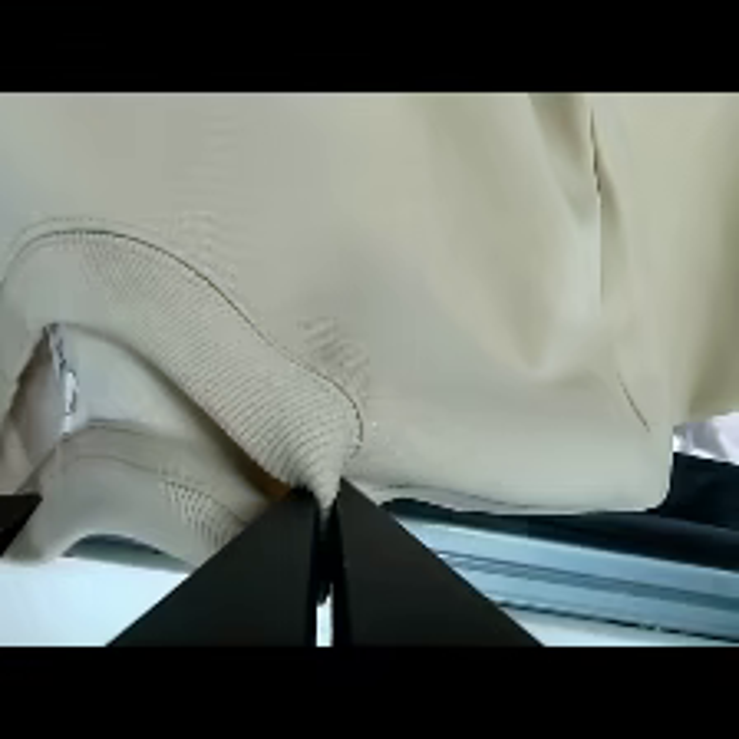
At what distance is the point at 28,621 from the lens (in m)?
0.38

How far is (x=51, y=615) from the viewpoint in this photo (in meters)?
0.38

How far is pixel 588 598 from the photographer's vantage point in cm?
41.1

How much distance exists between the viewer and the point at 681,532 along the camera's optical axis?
0.41 meters

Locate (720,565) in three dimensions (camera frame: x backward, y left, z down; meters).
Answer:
(-0.415, -0.219, 0.086)

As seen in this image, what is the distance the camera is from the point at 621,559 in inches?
16.11

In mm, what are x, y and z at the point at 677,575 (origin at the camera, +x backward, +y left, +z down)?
(-414, -195, 91)

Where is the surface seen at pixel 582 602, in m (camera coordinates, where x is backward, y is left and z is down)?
(-0.411, -0.142, 0.105)

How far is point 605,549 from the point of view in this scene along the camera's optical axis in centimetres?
40.8

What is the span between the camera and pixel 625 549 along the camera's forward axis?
40.9 centimetres

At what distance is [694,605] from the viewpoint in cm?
41.8

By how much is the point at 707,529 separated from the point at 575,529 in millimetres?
74

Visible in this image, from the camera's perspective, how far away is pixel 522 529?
40.2 centimetres
